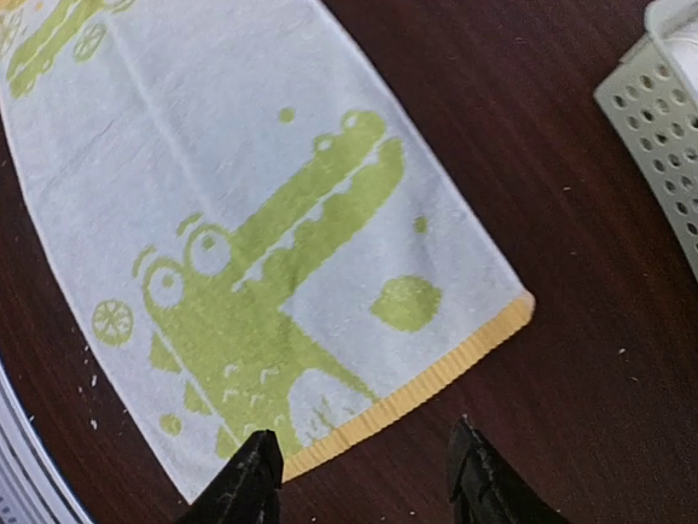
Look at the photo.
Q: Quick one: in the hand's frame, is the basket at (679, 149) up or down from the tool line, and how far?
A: 6.0 cm up
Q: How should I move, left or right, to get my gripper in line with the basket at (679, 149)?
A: right
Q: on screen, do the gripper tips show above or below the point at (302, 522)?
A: above
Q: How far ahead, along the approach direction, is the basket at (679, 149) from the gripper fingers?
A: ~11.0 cm
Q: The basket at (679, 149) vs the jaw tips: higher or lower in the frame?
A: higher
